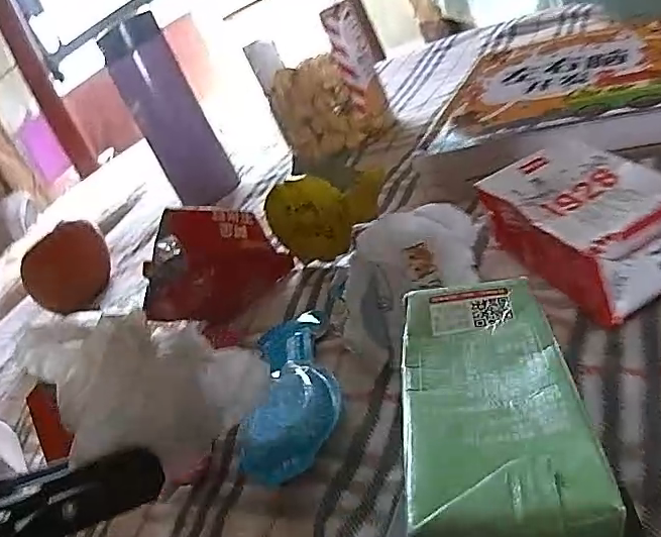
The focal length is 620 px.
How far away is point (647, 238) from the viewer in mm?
180

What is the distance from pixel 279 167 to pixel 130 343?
398 millimetres

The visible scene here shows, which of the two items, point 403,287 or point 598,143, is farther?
point 598,143

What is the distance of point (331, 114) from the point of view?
49.1 centimetres

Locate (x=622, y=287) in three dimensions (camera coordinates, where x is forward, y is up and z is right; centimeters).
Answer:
(18.3, -0.5, 9.2)

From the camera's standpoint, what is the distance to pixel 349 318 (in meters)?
0.228

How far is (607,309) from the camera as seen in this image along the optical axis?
18.6 centimetres

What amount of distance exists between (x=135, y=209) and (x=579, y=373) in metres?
0.678

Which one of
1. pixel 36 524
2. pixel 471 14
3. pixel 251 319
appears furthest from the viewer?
pixel 471 14

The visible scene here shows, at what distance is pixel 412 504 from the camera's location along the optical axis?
3.38 inches

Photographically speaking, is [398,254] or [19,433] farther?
[19,433]

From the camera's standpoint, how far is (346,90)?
1.582 feet

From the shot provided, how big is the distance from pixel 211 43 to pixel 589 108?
3.797 meters

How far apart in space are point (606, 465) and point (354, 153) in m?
0.432

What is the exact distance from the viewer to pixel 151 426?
7.51 inches

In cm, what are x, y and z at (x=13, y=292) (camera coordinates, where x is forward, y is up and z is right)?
(150.9, -3.6, -86.0)

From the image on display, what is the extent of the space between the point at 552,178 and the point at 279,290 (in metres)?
0.169

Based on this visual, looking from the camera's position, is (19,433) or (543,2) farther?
(543,2)

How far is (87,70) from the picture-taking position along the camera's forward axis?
3641 mm

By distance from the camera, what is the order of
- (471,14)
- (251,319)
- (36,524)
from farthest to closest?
(471,14) → (251,319) → (36,524)

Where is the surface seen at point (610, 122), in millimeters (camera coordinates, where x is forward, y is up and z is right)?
(284, 77, 136)

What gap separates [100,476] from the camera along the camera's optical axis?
181mm

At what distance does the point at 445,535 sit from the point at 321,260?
26.3 cm
